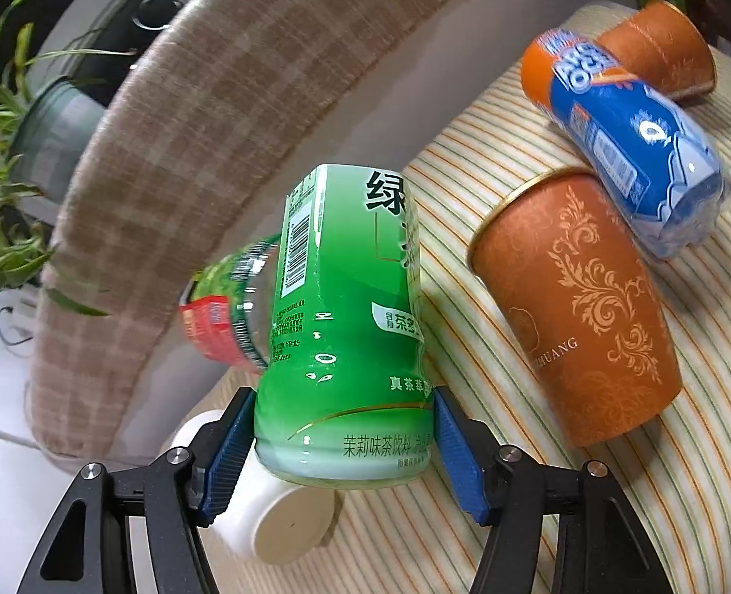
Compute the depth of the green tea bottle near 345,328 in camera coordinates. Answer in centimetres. The camera is 9.6 centimeters from the green tea bottle near 345,328.
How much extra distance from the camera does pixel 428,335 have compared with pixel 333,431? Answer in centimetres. About 9.0 centimeters.
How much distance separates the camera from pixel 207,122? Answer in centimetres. 16.7 centimeters, roughly.
